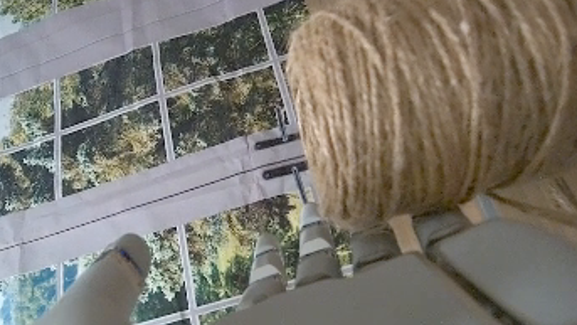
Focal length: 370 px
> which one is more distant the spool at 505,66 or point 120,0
point 120,0
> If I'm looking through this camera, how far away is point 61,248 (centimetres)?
53.7 cm
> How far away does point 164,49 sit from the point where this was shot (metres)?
0.672 m
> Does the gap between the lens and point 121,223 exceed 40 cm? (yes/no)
yes
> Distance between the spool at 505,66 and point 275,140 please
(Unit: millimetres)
479 mm
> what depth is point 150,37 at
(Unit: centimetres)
68.7 cm
